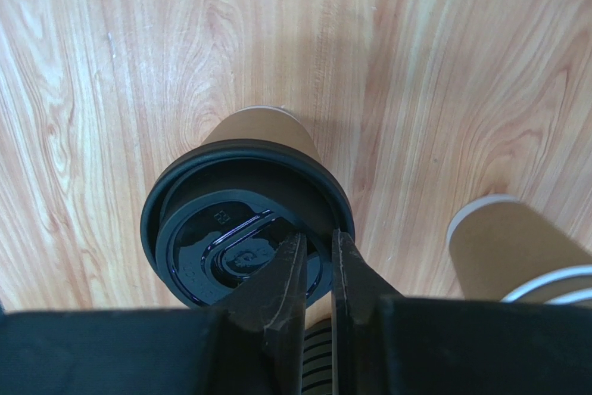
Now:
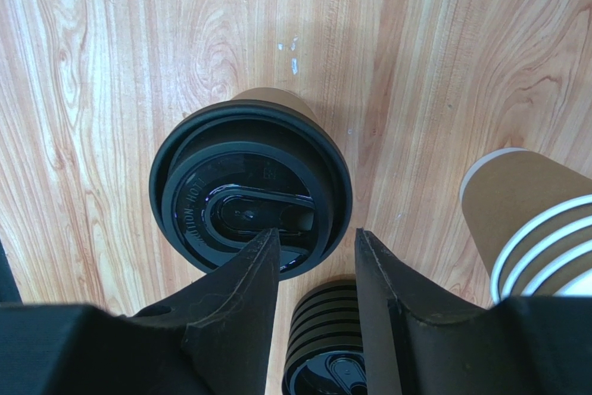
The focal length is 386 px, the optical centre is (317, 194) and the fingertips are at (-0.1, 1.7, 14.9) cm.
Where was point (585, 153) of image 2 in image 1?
[564, 198]
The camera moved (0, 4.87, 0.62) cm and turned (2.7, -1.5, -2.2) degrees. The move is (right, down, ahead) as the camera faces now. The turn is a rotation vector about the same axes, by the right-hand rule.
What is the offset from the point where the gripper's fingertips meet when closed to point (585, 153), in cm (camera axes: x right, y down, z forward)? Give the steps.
Same point in image 1: (564, 198)
Lens distortion: small
With the camera's turn undone = (564, 198) rotated by (-2.7, 1.5, 2.2) degrees = (578, 226)
Disparity in y = 226 − 153 = 73 px
Pixels from centre = 226 − 194 = 32 px
Depth = (focal length × move down − pixels from centre × move ahead) / disparity = (386 × 4.87 − 32 × 0.62) / 73 = (1879.82 − 19.84) / 73 = 1859.98 / 73 = 25.5 cm
Right of the camera ≈ 17.9 cm
Down from the camera ≈ -2.7 cm
Offset = (right, down, depth) − fingertips = (17.9, -2.7, 25.5) − (-0.1, 1.7, 14.9) = (18.0, -4.4, 10.6) cm
If I closed now, would that point be between the fingertips? no
